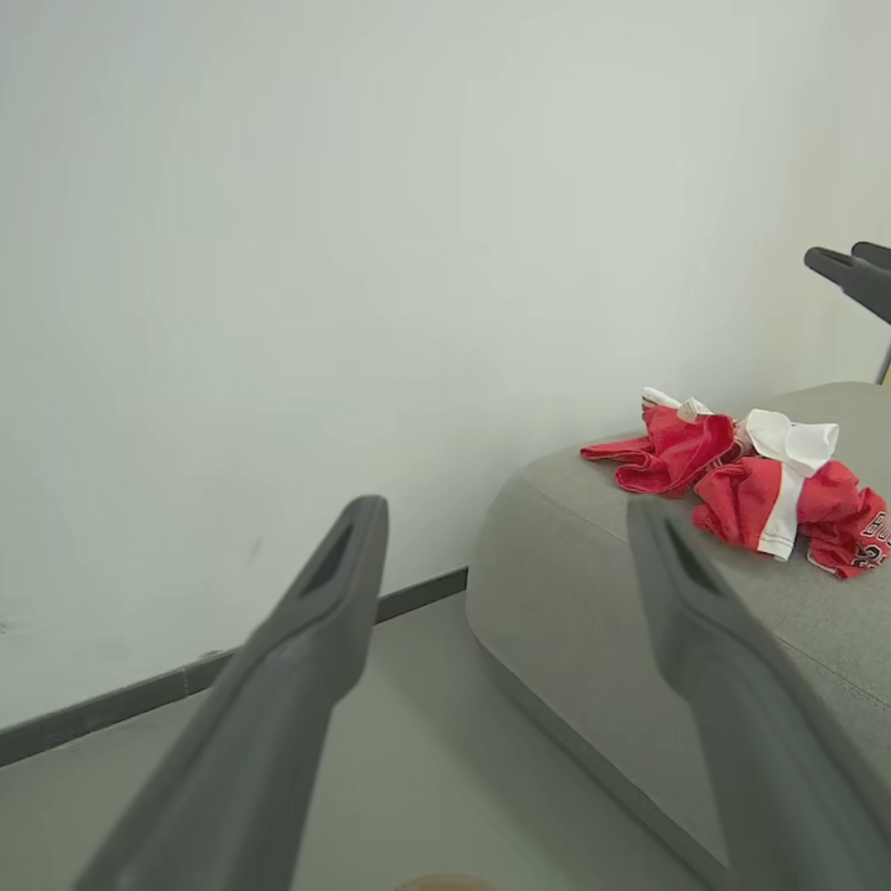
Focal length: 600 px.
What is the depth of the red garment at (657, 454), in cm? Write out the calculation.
Real size: about 12.8 cm
Edges: (618, 482), (717, 414)
Size in pixels = sqrt((717 - 618)^2 + (482 - 414)^2) = 120 px
Distance from the camera = focal length * real size / size in pixels = 600 * 12.8 / 120 = 64.0 cm
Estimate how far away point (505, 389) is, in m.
0.94
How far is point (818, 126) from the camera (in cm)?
117.4
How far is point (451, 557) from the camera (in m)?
1.03
